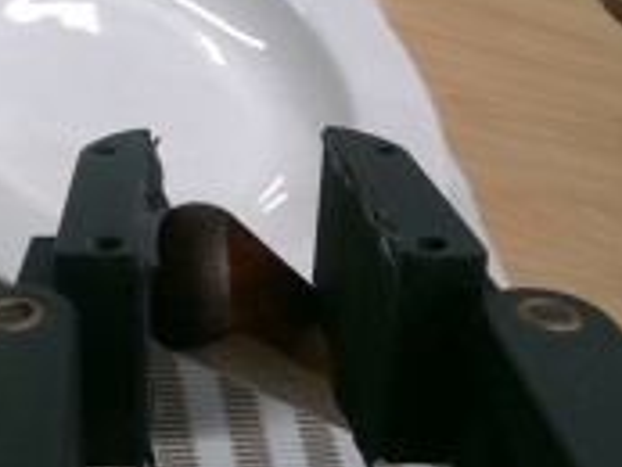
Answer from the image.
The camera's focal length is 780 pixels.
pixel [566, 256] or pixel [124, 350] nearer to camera Pixel [124, 350]
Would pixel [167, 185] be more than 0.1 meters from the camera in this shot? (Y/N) Y
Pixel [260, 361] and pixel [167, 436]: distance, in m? 0.102 meters
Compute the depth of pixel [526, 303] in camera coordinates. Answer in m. 0.083 meters
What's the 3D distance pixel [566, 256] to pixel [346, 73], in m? 0.133 meters
